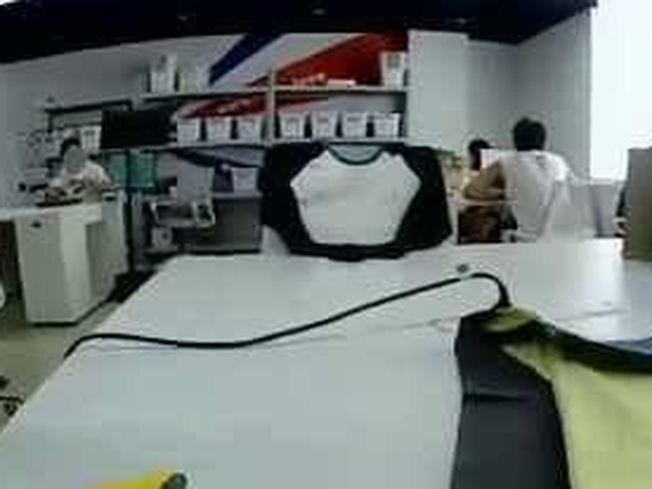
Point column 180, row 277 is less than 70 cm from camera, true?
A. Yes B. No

B

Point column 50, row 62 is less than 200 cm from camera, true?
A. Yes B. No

B

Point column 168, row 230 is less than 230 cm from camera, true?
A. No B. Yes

A

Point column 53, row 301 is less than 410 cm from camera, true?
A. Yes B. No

A

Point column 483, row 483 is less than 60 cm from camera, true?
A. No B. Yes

B

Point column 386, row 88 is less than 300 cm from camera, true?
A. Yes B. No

B

